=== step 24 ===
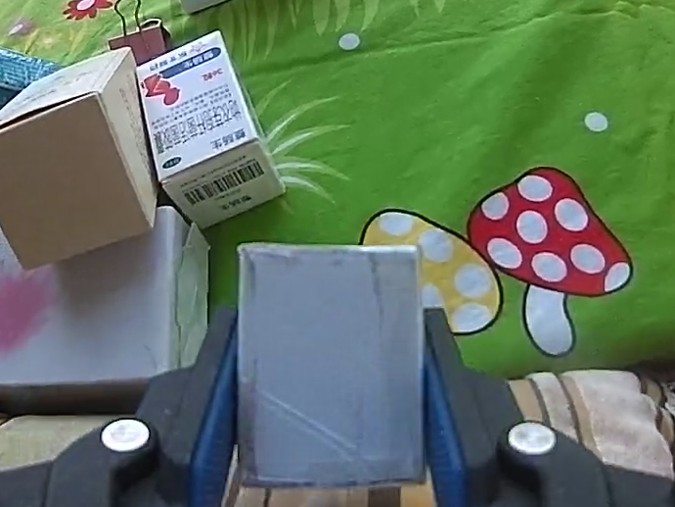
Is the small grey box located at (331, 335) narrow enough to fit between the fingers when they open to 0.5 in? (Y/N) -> N.
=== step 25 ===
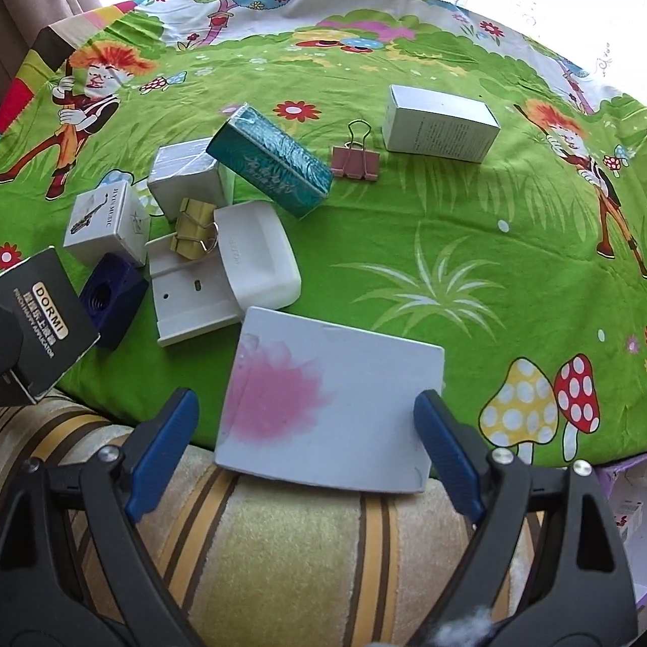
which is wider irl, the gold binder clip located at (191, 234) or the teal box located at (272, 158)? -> The teal box.
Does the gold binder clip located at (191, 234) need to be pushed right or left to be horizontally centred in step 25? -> Right.
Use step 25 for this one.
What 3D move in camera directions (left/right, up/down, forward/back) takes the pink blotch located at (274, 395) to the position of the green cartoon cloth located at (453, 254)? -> Right: 4.1 in; up: 2.7 in; forward: 2.3 in.
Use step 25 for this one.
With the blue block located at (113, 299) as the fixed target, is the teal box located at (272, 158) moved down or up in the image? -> Down.
